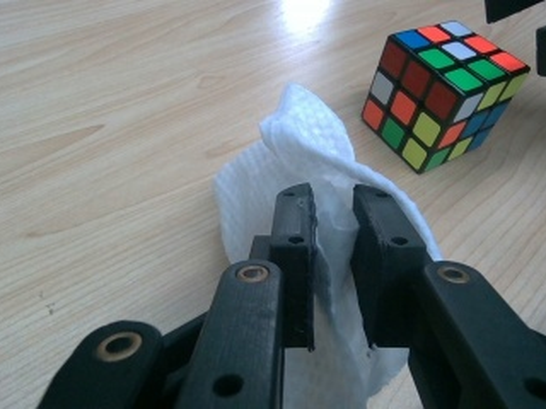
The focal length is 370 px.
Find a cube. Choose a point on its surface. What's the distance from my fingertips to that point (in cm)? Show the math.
Where the fingertips would meet: at (328, 229), depth ≈ 11.4 cm
Cube: at (449, 80), depth ≈ 17.6 cm
Ahead = object depth - fingertip depth = 17.6 - 11.4 = 6.2 cm
Right of the fingertips ≈ 6.3 cm
Down from the fingertips ≈ -6.7 cm
Distance = √(ahead² + right² + down²) = √(6.2² + 6.3² + (-6.7)²) = 11.1 cm
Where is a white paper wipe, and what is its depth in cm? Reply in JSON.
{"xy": [325, 370], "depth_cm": 9.6}
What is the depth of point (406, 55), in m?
0.189
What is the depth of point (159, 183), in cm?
19.0
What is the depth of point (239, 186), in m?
0.160
